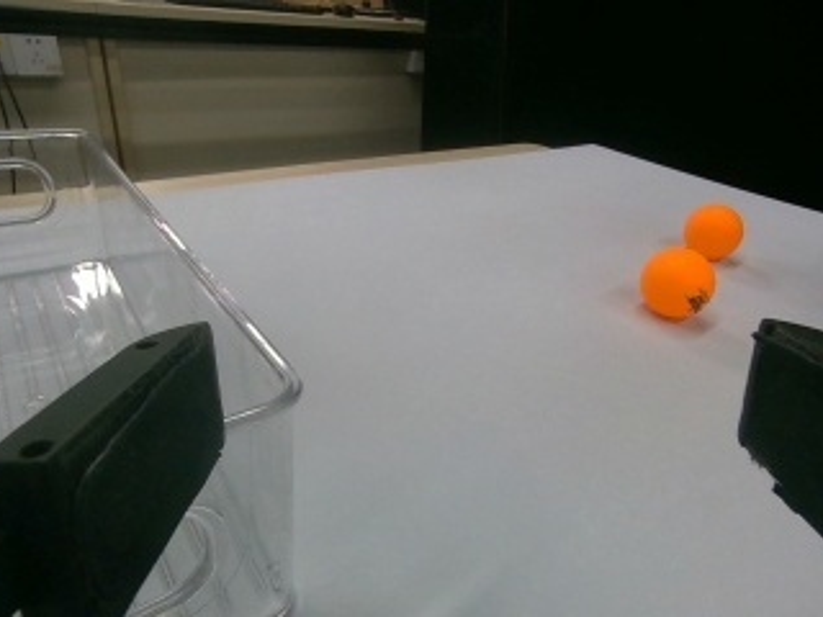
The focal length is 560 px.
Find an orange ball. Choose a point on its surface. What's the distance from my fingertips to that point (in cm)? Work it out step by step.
Where the fingertips would meet: pixel (472, 345), depth ≈ 11.4 cm
Orange ball: pixel (680, 276), depth ≈ 30.3 cm
Forward = object depth − fingertip depth = 30.3 − 11.4 = 18.9 cm
Right of the fingertips ≈ 12.9 cm
Down from the fingertips ≈ -2.5 cm
Straight-line distance = √(forward² + right² + down²) = √(18.9² + 12.9² + (-2.5)²) = 23.0 cm
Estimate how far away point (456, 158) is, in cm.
64.6
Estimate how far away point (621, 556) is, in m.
0.18
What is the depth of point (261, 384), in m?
0.13
